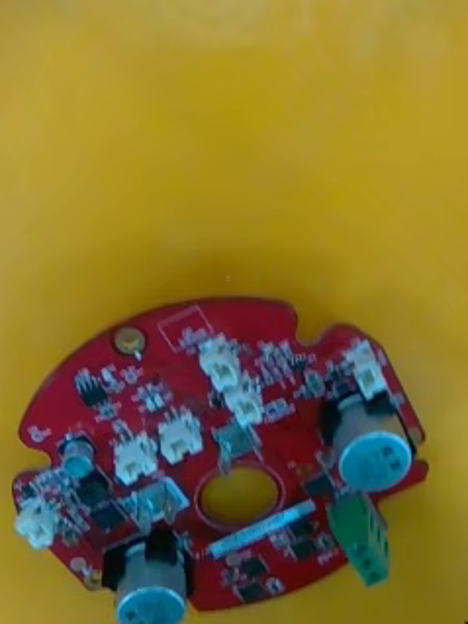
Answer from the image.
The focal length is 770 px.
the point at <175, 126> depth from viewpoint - 6 inches.
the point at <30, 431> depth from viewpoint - 7 inches.
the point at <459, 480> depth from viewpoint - 7 inches.
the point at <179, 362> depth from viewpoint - 6 inches.
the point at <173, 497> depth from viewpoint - 7 inches.
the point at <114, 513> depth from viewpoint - 7 inches.
